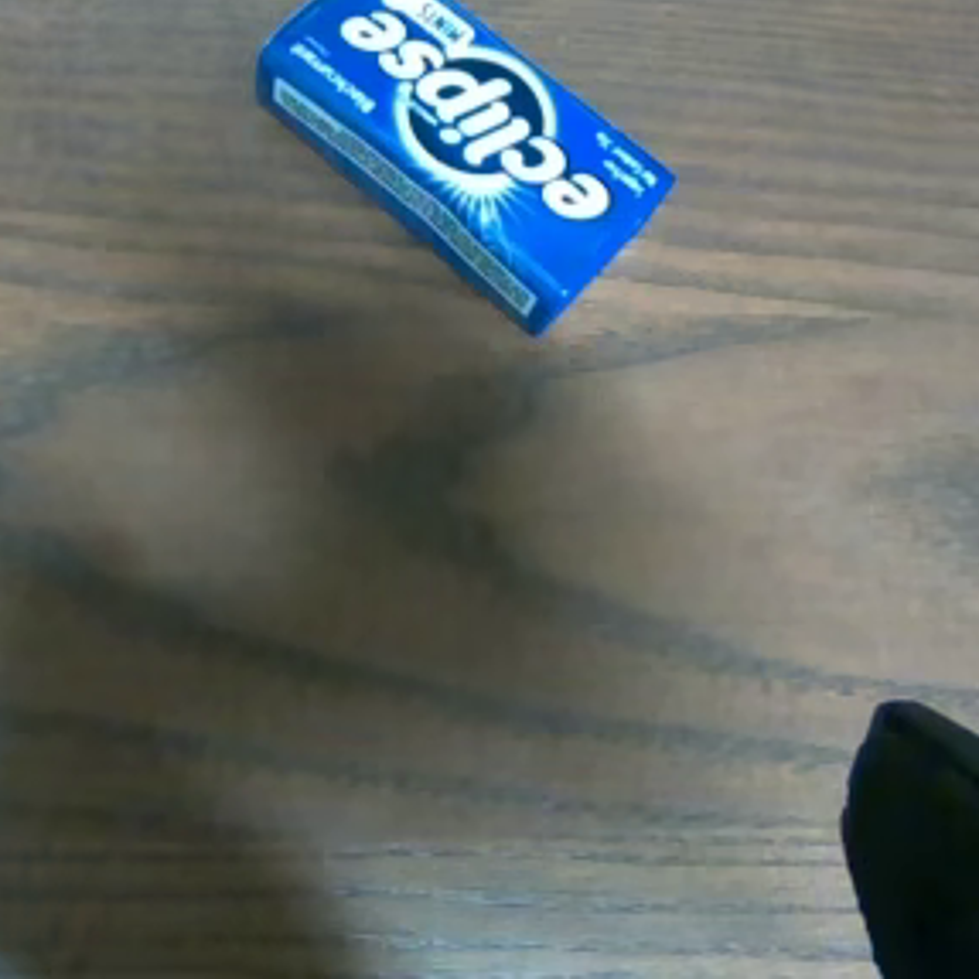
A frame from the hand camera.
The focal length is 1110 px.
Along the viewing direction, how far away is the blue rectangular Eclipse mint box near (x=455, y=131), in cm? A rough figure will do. 21 centimeters.
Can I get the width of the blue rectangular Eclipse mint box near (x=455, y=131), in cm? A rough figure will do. 4 centimeters.
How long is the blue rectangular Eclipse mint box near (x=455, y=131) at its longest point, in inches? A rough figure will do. 3 inches.
